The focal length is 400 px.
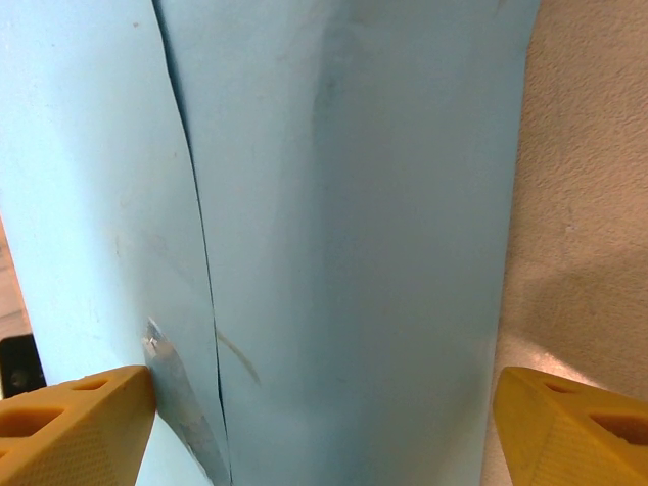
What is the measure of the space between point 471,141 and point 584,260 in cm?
4.0

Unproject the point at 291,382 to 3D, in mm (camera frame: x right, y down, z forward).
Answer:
(-6, 24, 69)

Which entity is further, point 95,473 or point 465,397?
point 465,397

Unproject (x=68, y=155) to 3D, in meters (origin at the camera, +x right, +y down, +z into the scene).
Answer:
(-0.062, -0.021, 0.097)

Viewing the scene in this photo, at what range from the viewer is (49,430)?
0.211 feet

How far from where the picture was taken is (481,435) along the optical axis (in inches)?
4.36

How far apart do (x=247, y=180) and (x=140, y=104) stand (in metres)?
0.029

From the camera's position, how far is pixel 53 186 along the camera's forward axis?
108 mm

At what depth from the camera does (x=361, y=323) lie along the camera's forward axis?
0.233 feet

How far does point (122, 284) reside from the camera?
0.097 m

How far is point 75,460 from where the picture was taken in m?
0.067

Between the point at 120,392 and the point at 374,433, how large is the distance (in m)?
0.051

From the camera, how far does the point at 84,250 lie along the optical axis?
10.6 cm

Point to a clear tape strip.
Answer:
(177, 397)

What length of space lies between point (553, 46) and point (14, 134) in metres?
0.138

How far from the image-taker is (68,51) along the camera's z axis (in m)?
0.084
